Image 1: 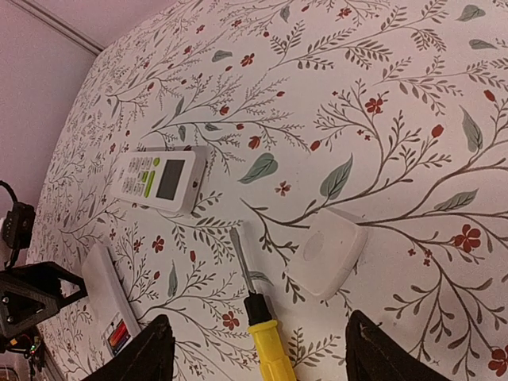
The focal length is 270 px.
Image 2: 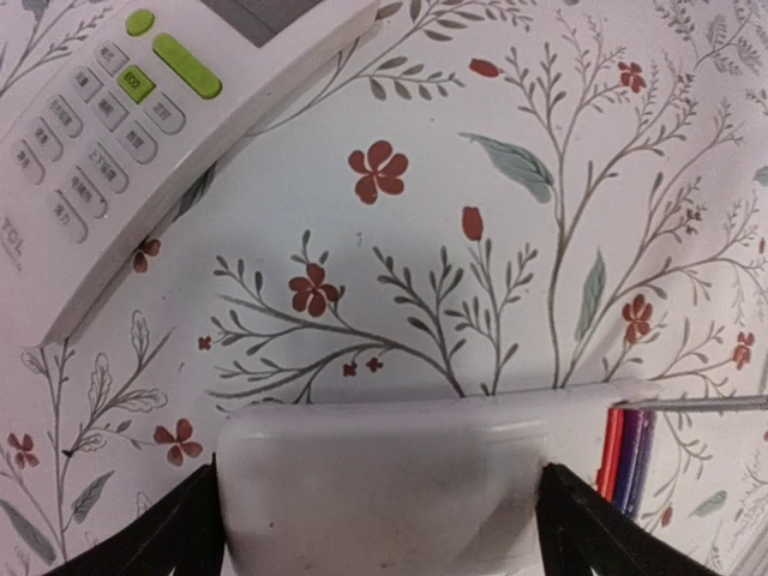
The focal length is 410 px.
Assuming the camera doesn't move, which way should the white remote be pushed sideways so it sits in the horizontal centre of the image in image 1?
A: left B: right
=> B
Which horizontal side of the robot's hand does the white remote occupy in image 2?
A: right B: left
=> B
